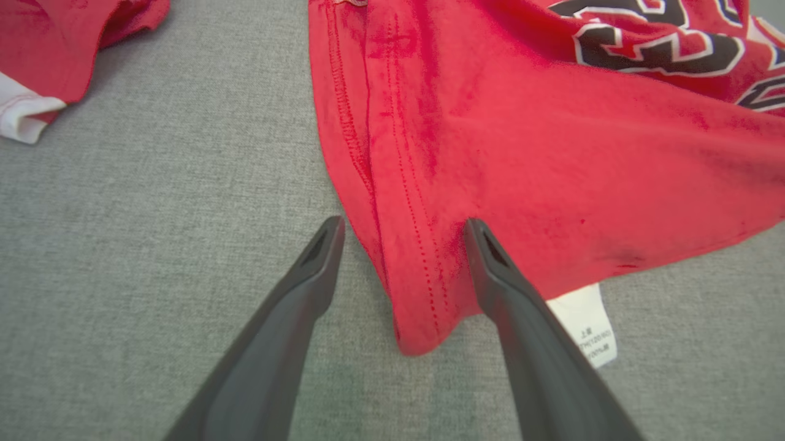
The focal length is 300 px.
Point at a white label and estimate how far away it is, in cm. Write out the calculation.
Pixel: (589, 331)
Edges: (572, 292), (600, 366)
Span in the image = √((600 − 572)² + (366 − 292)²) = 79 px
Physical span ≈ 3.1 cm
Distance from the camera = focal length × physical span / span in the image = 300 × 3.1 / 79 = 11.8 cm
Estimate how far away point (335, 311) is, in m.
0.113
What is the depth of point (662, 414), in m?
0.112
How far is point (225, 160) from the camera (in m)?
0.131
